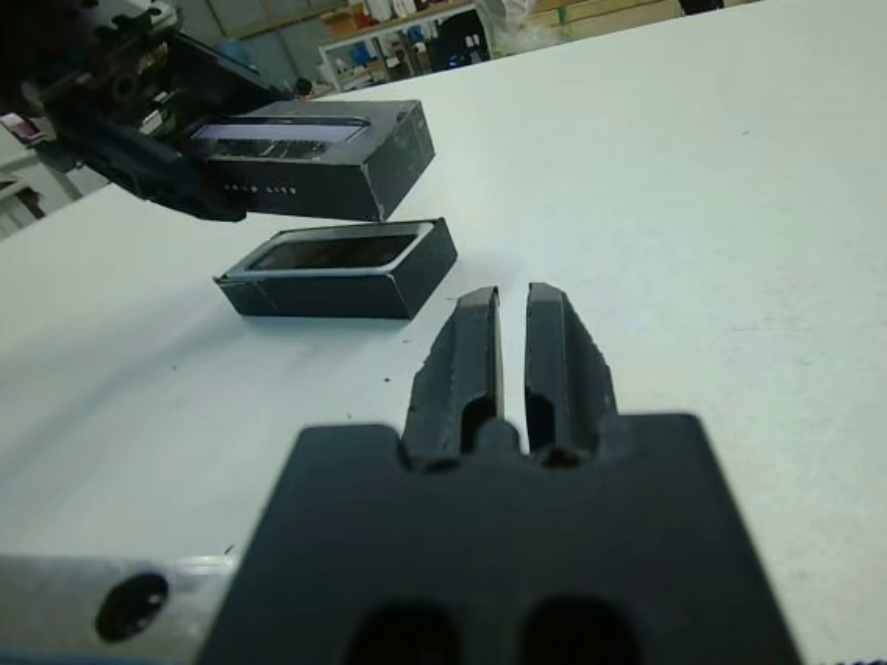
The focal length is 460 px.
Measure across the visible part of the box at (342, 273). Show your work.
Actual span ≈ 11.3 cm
Edge pixels: (217, 283), (451, 266)
Apparent span = √((451 - 217)² + (283 - 266)²) = 235 px
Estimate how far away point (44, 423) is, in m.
0.20
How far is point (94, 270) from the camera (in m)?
0.36
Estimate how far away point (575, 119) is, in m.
0.35
